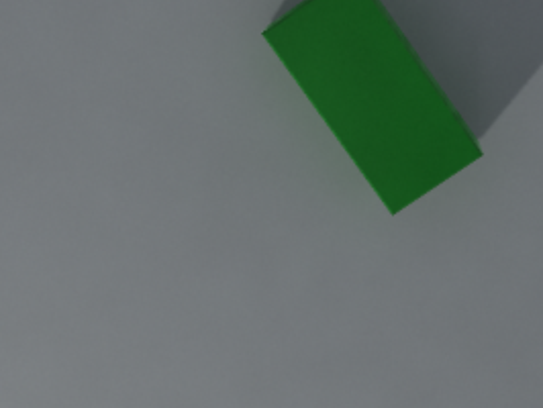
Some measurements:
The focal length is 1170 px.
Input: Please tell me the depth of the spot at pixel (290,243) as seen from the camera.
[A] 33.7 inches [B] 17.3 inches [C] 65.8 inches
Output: [B]
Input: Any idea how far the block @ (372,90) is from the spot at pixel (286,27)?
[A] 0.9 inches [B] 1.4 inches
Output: [B]
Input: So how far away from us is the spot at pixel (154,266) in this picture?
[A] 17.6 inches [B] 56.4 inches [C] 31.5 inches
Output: [A]
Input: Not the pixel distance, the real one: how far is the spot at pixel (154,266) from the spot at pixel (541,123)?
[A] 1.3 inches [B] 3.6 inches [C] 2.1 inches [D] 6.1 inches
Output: [D]
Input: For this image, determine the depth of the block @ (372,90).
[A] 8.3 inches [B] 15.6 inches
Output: [B]
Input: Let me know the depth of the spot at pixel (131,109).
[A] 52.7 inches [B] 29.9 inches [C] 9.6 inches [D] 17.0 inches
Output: [D]
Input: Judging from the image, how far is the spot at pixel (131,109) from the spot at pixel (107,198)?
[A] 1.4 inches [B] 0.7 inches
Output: [A]
